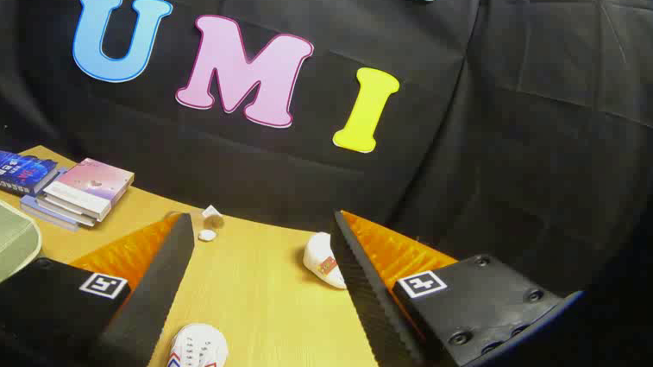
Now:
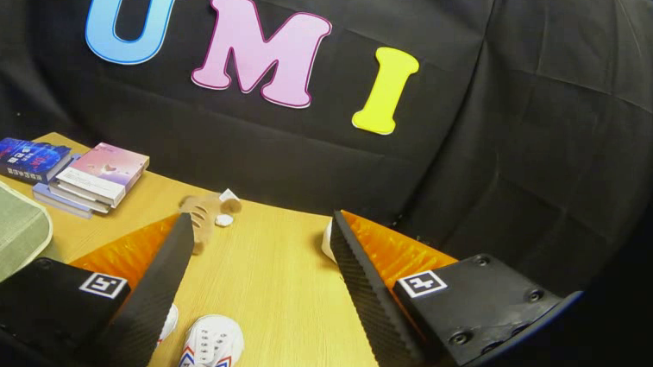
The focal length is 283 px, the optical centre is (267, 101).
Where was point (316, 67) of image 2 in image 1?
[297, 88]
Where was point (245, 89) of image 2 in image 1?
[228, 109]
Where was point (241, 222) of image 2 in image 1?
[223, 237]
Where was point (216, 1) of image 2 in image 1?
[200, 21]
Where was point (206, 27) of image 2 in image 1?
[191, 47]
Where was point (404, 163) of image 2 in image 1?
[385, 180]
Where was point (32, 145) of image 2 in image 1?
[19, 158]
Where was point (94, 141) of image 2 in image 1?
[79, 156]
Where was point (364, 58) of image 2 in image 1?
[345, 78]
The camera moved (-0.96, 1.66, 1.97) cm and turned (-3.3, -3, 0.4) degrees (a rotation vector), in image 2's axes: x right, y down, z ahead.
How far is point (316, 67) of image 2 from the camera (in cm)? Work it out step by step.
Same point in image 1: (297, 88)
Lens distortion: small
Without the rotation = (297, 88) rotated by (3.3, 3, -0.4) degrees = (312, 71)
Parallax in x = 312 - 316 = -4 px, too small to triangulate
Estimated depth ~ 80.1 cm
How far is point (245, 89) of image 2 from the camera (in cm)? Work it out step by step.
Same point in image 1: (228, 109)
Lens distortion: small
Without the rotation = (228, 109) rotated by (3.3, 3, -0.4) degrees = (243, 93)
Parallax in y = 93 - 89 = 4 px, too small to triangulate
Estimated depth ~ 81.7 cm
